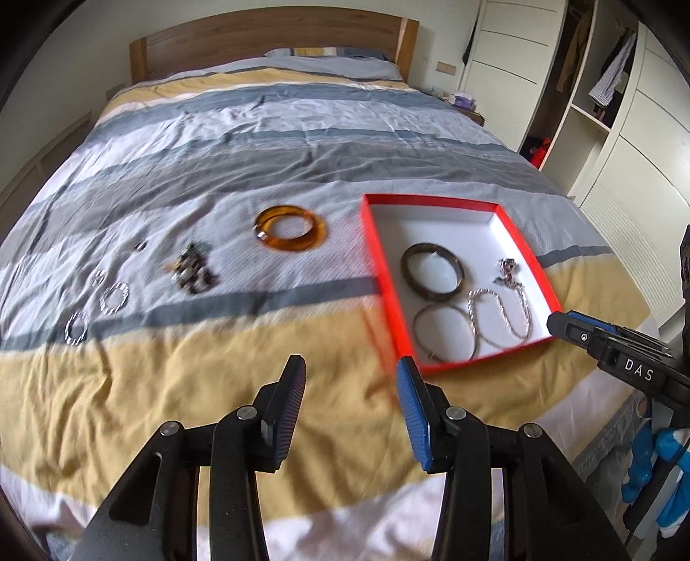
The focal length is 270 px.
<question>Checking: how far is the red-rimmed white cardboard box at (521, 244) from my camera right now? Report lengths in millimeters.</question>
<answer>298 mm</answer>
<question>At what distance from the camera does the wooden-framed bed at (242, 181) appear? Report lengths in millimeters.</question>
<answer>347 mm</answer>
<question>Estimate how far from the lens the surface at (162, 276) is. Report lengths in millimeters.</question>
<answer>236 mm</answer>
